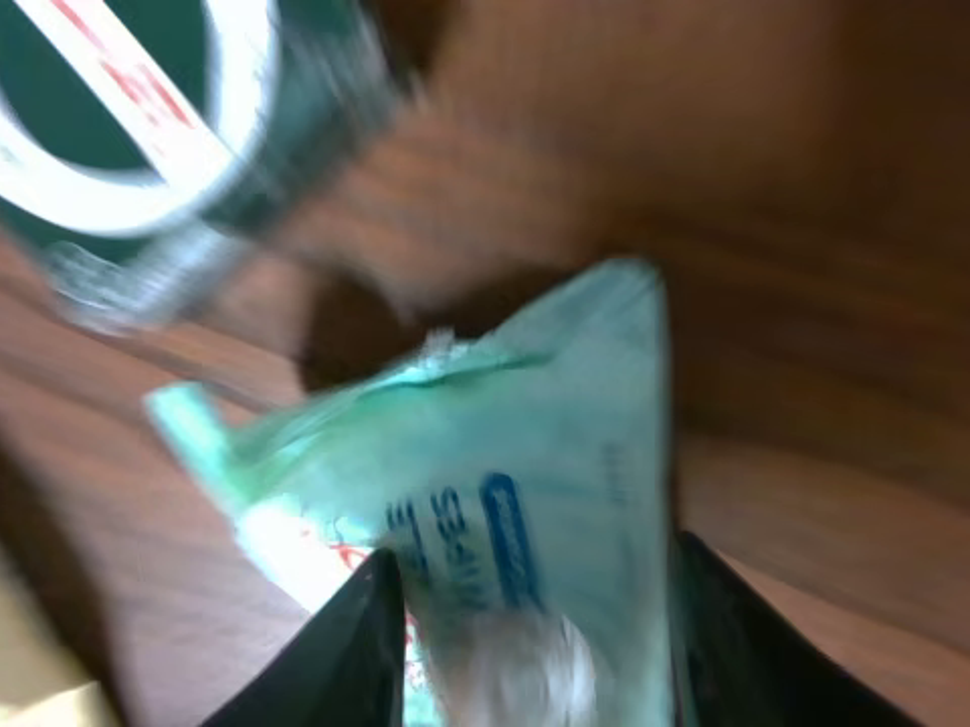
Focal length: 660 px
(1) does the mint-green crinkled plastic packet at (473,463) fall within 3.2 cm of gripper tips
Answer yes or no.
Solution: Yes
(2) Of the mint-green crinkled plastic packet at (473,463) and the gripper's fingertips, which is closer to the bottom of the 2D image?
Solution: The gripper's fingertips
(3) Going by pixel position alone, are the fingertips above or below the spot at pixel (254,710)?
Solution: Above
